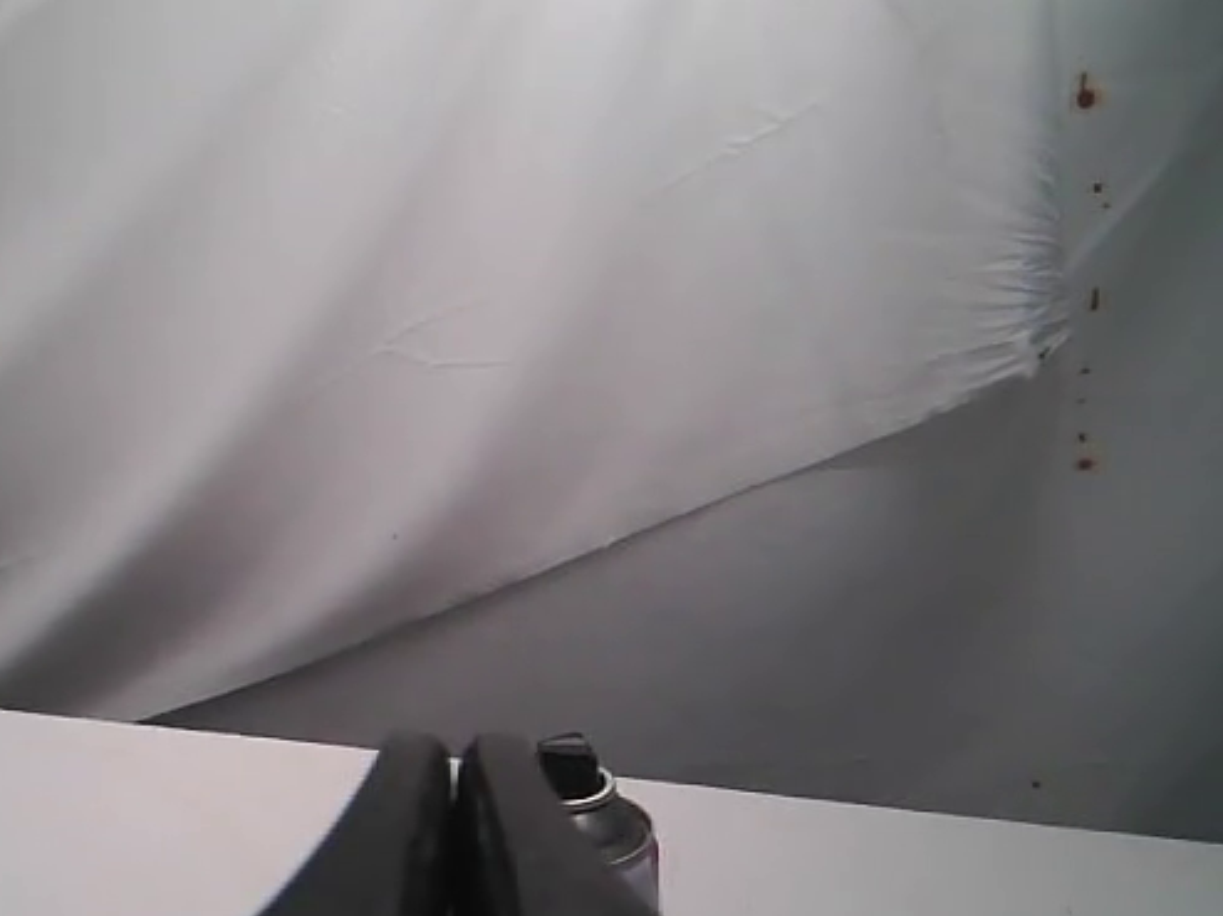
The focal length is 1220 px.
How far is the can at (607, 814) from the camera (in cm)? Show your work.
True size ≈ 6.0 cm
Opposite edges: (544, 738), (657, 876)
Size in pixels = √((657 − 544)² + (876 − 738)²) = 178 px
Distance = focal length × true size ÷ size in pixels = 1220 × 6.0 ÷ 178 = 41.1 cm
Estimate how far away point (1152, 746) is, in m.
0.922
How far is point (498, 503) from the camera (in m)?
1.019
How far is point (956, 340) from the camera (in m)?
0.855
